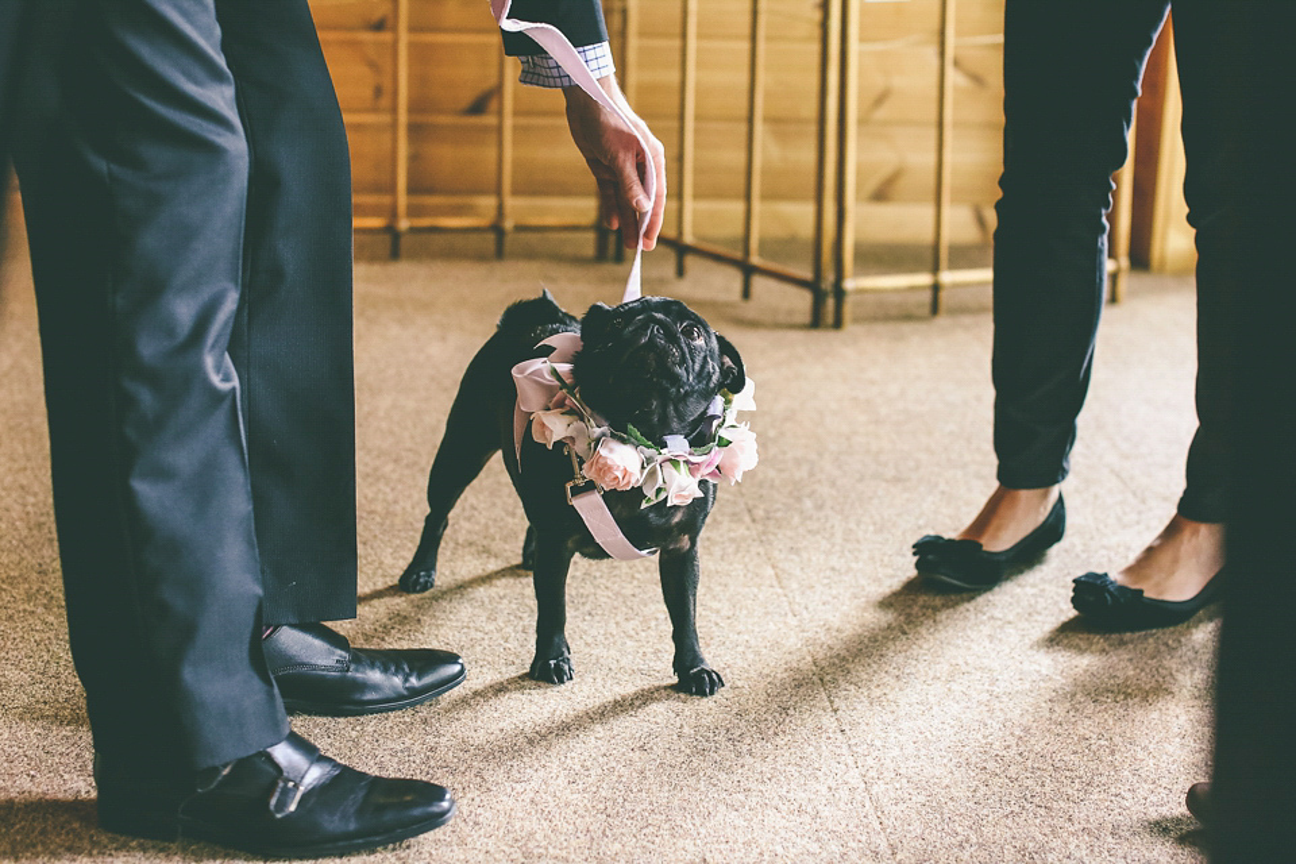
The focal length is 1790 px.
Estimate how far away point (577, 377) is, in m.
1.637
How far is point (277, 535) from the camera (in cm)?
160.2
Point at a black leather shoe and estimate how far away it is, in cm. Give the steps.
Location: (270, 803)
Edge pixels: (100, 798), (454, 809)
Span in the image = √((454 − 100)² + (809 − 798)²) = 354 px
True span ≈ 28.7 cm
Depth = focal length × true span / span in the image = 1790 × 28.7 / 354 = 145.1 cm
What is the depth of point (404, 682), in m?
1.683
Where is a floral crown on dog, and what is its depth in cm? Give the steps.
Location: (641, 454)
Edge pixels: (531, 429), (755, 459)
Span in the image = √((755 − 531)² + (459 − 429)²) = 226 px
True span ≈ 20.4 cm
Depth = focal length × true span / span in the image = 1790 × 20.4 / 226 = 161.6 cm
